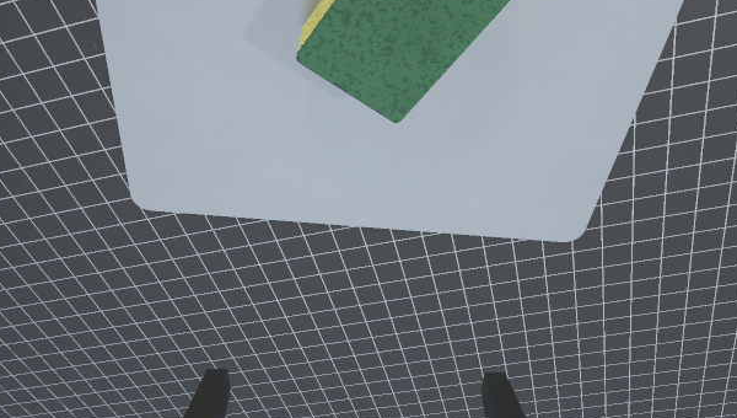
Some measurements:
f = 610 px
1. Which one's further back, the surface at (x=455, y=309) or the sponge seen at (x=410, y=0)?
The surface at (x=455, y=309)
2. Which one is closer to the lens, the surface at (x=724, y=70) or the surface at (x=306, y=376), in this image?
The surface at (x=724, y=70)
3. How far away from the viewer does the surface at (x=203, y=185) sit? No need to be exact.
Roughly 437 millimeters
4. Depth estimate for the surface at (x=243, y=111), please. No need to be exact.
Roughly 397 millimeters
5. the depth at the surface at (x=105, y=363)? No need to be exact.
Roughly 579 millimeters
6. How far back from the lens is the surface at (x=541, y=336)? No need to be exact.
Roughly 549 millimeters
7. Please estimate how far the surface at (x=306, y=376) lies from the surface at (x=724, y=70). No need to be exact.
Roughly 426 millimeters
